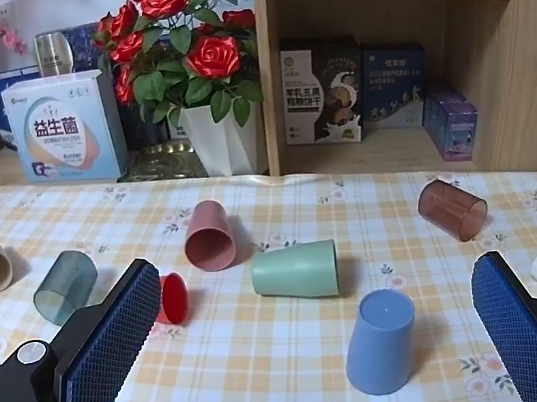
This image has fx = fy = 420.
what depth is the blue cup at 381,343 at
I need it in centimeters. 34.9cm
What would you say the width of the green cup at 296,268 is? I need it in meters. 0.066m
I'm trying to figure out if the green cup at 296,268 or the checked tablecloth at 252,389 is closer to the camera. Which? The checked tablecloth
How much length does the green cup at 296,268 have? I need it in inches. 4.1in
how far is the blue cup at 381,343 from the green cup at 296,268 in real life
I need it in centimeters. 16.6cm
